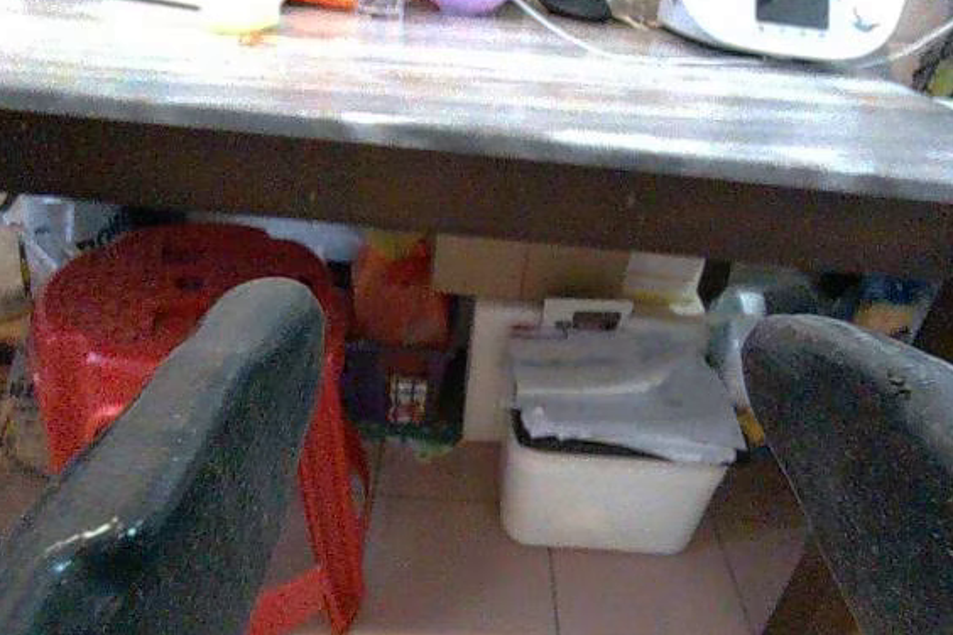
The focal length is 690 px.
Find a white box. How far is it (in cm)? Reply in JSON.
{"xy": [563, 500], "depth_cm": 91.5}
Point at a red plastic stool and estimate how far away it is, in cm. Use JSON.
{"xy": [127, 301], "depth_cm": 65.3}
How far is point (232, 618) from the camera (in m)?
0.07
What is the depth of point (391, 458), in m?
1.09
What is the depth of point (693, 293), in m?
1.09
